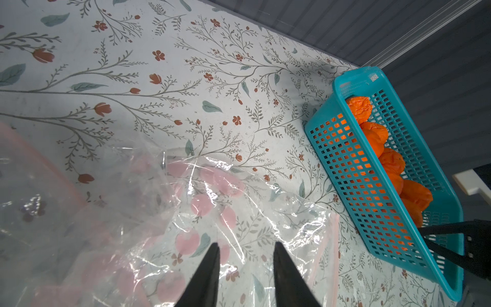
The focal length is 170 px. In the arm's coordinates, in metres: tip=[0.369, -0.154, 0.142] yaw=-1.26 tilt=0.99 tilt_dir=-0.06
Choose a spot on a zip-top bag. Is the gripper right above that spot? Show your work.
Zip-top bag: at (148, 212)
Going straight down, the gripper lands at: (191, 244)
Error right in the image: about -0.050 m
Error up in the image: about 0.030 m
Image right, in the arm's axes = (cos(yaw), sin(yaw)) = (cos(-1.26), sin(-1.26)) = (0.306, -0.952)
Image up, in the arm's axes = (-sin(yaw), cos(yaw)) = (0.952, 0.306)
Move = error right * image right + error up * image up = -0.050 * (0.306, -0.952) + 0.030 * (0.952, 0.306) = (0.013, 0.057) m
Target = tip + move = (0.369, -0.154) + (0.013, 0.057) = (0.382, -0.097) m
Distance to move = sqrt(0.013^2 + 0.057^2) = 0.058 m
Lined up (within 0.02 m)? 0.058 >= 0.02, so no
